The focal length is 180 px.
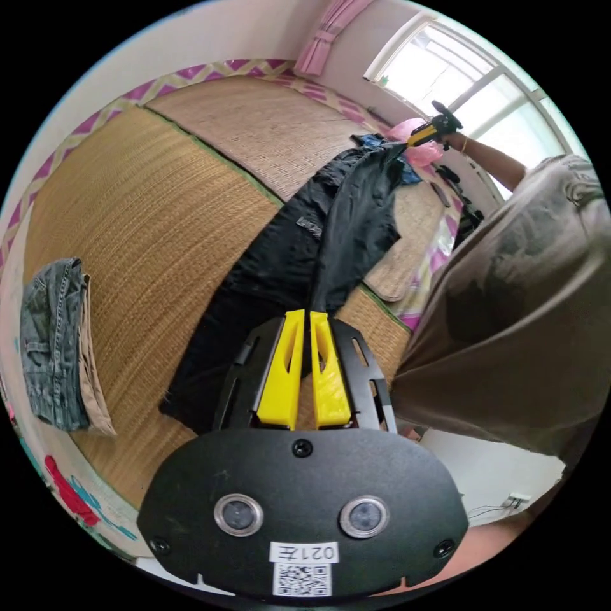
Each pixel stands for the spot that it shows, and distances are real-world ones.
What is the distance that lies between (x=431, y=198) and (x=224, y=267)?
3.979 feet

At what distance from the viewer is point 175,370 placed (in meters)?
0.317

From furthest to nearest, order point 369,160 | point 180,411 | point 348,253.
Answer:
point 369,160
point 348,253
point 180,411

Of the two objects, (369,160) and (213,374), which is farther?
(369,160)

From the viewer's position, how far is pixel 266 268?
16.34 inches

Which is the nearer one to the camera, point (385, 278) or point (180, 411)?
point (180, 411)

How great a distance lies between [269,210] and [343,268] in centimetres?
26.4

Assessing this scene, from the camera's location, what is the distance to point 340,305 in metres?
0.463

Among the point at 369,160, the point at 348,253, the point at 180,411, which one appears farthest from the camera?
the point at 369,160

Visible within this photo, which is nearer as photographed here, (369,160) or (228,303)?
(228,303)

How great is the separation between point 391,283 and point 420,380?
0.315 meters

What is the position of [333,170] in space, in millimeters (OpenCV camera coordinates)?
(101, -549, 570)

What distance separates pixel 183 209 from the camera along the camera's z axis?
0.375 m

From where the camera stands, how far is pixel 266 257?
42.0 centimetres

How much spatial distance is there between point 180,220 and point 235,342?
356 mm

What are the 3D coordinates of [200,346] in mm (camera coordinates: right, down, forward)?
(-231, 76, 343)

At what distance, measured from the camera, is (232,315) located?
376mm

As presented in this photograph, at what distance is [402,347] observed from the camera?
50.3 centimetres

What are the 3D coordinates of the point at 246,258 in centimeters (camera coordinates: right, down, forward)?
(-14.4, -12.4, 40.2)

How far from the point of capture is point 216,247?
0.389 meters

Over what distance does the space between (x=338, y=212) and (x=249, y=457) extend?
579 millimetres

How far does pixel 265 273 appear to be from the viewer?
0.411 meters

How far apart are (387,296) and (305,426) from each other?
43.6 centimetres
